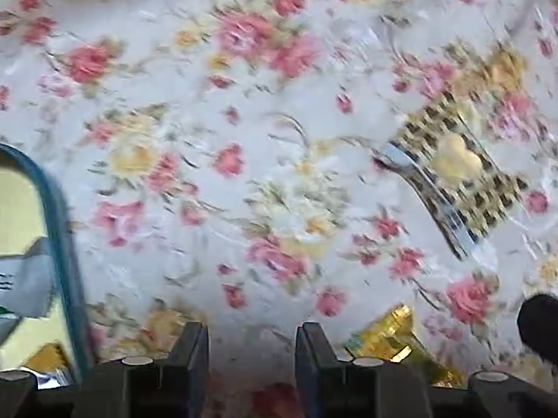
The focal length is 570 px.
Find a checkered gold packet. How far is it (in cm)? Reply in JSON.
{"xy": [435, 150], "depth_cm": 26.3}
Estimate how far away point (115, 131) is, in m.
0.276
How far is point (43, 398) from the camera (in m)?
0.093
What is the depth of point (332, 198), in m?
0.274
